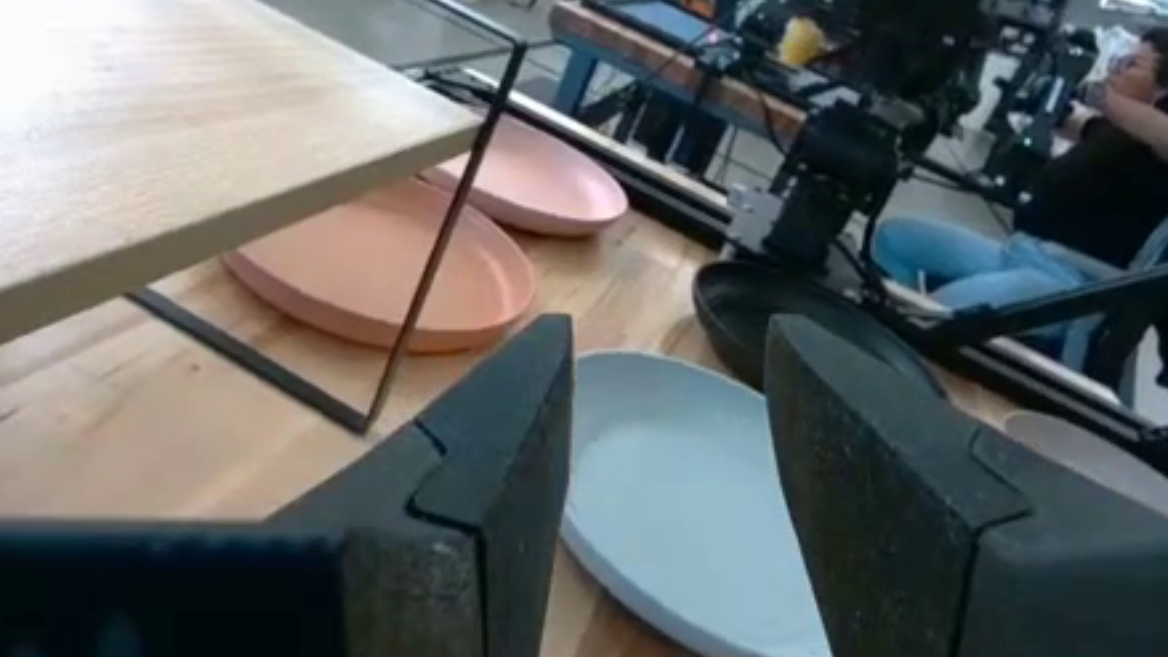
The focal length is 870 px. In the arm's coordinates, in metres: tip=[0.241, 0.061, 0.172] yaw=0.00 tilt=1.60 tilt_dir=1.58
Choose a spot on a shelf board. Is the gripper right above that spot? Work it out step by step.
Shelf board: at (14, 91)
Going straight down, the gripper lands at: (548, 627)
Error right in the image ≈ -0.137 m
Error up in the image ≈ 0.089 m
Image right, in the arm's axes = (cos(yaw), sin(yaw)) = (cos(0.00), sin(0.00)) = (1.000, 0.000)
Image up, in the arm's axes = (-sin(yaw), cos(yaw)) = (0.000, 1.000)
Move = error right × image right + error up × image up = -0.137 × (1.000, 0.000) + 0.089 × (0.000, 1.000) = (-0.137, 0.089) m
New position = tip + move = (0.241, 0.061) + (-0.137, 0.089) = (0.104, 0.150) m
Distance to move = √((-0.137)² + 0.089²) = 0.163 m
Lined up (within 0.02 m)? 0.163 ≥ 0.02, so no
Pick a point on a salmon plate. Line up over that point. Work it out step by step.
Salmon plate: at (387, 283)
Going straight down, the gripper lands at: (548, 627)
Error right in the image ≈ -0.069 m
Error up in the image ≈ 0.346 m
Image right, in the arm's axes = (cos(yaw), sin(yaw)) = (cos(0.00), sin(0.00)) = (1.000, 0.000)
Image up, in the arm's axes = (-sin(yaw), cos(yaw)) = (0.000, 1.000)
Move = error right × image right + error up × image up = -0.069 × (1.000, 0.000) + 0.346 × (0.000, 1.000) = (-0.069, 0.346) m
New position = tip + move = (0.241, 0.061) + (-0.069, 0.346) = (0.172, 0.407) m
Distance to move = √((-0.069)² + 0.346²) = 0.353 m
Lined up before moving (within 0.02 m)? 0.353 ≥ 0.02, so no
